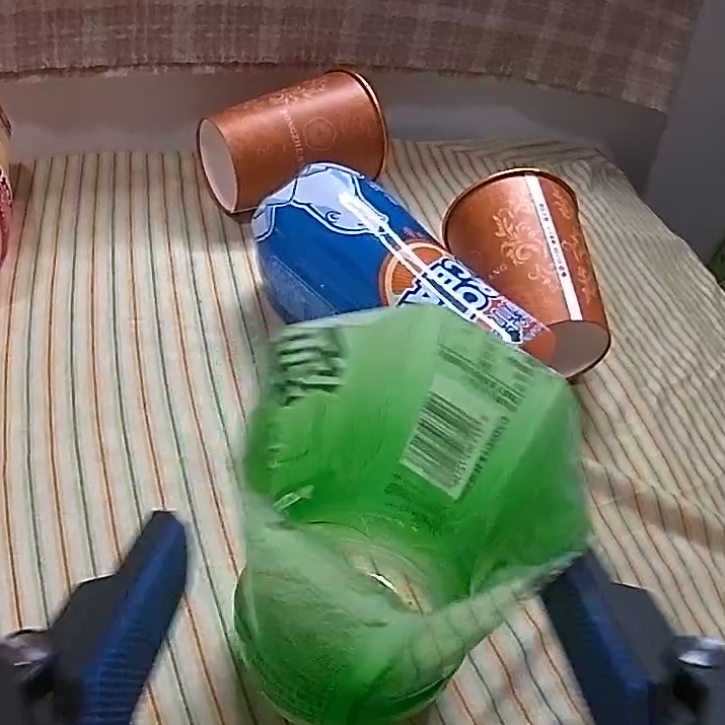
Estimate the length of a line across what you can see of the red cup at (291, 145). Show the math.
Actual size ≈ 9.7 cm
Endpoints: (207, 176), (381, 114)
Size in pixels = √((381 - 207)² + (176 - 114)²) = 185 px
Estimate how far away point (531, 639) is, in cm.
20.2
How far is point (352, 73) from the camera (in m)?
0.316
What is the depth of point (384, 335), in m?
0.116
